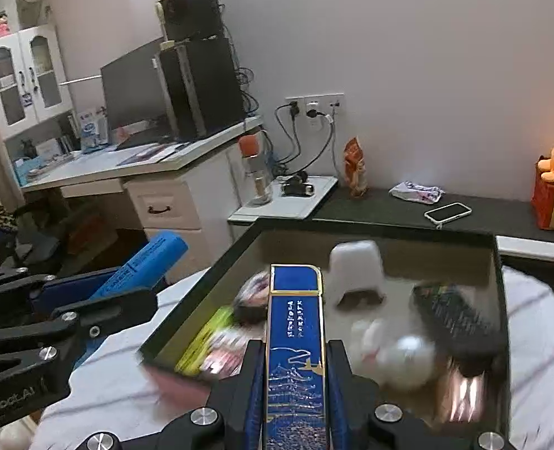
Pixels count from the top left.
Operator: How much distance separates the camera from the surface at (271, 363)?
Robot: 10.0 cm
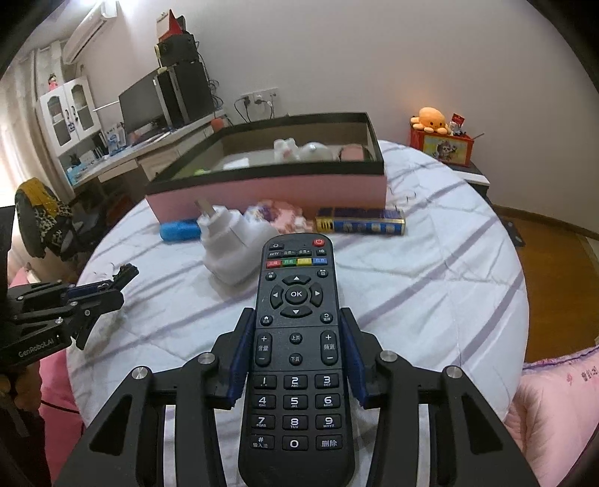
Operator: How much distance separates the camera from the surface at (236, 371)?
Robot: 7.6 cm
